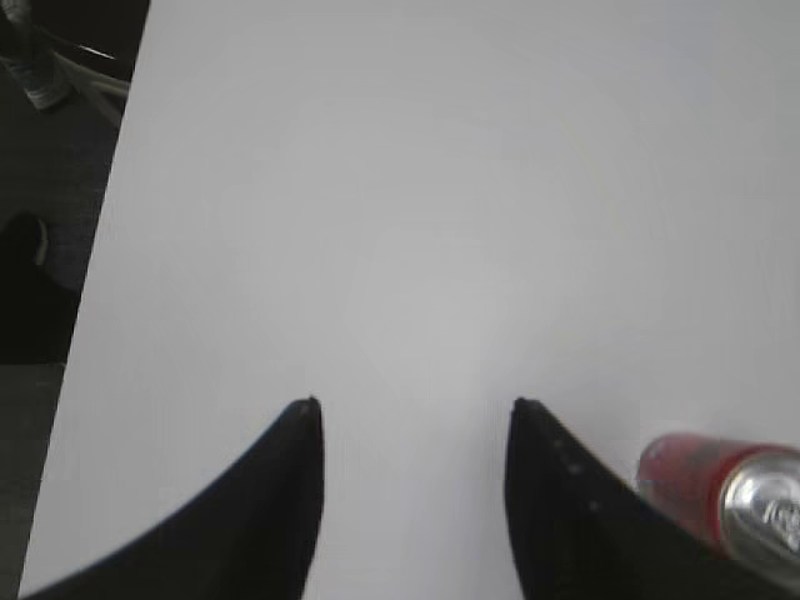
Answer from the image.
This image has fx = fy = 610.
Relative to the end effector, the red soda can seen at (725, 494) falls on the right.
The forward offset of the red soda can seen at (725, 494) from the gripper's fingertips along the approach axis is 98 mm.
